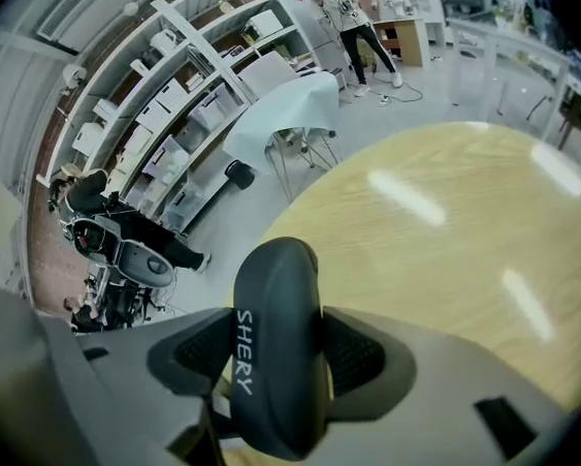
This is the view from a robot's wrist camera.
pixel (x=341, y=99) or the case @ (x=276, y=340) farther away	pixel (x=341, y=99)
